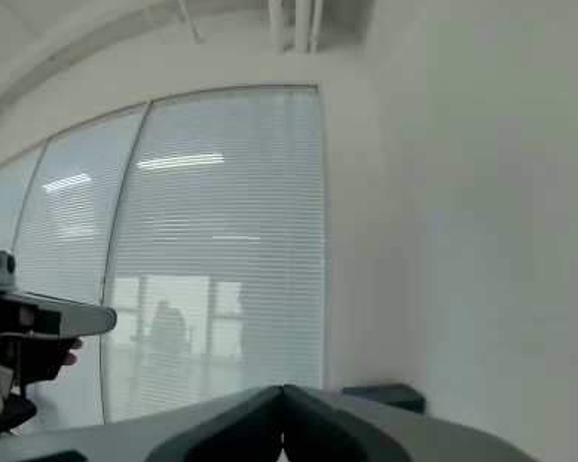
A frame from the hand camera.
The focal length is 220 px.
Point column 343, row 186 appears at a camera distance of 102cm.
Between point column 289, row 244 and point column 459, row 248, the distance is 63cm.
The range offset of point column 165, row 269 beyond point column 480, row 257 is 49cm.
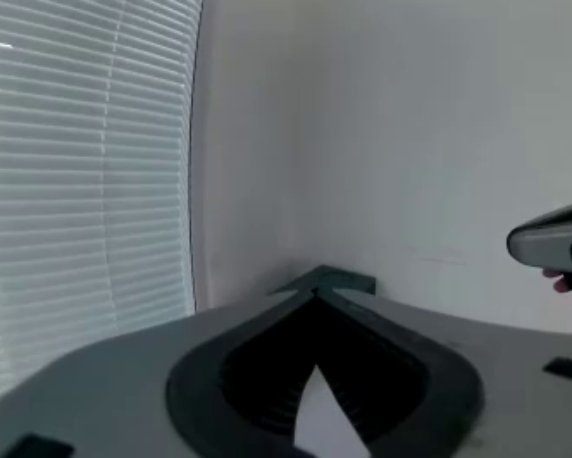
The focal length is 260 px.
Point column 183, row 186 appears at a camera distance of 49cm.
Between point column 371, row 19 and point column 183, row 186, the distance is 57cm.
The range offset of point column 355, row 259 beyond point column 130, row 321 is 16cm.
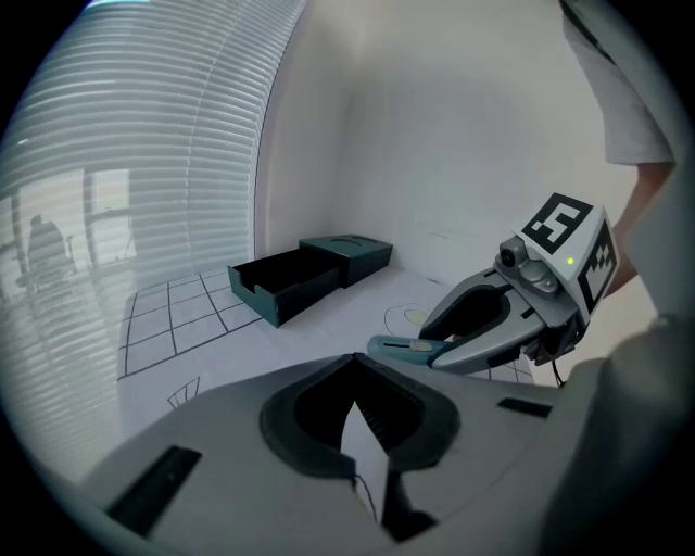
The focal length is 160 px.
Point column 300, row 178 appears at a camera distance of 41cm.
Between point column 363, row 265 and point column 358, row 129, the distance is 48cm.
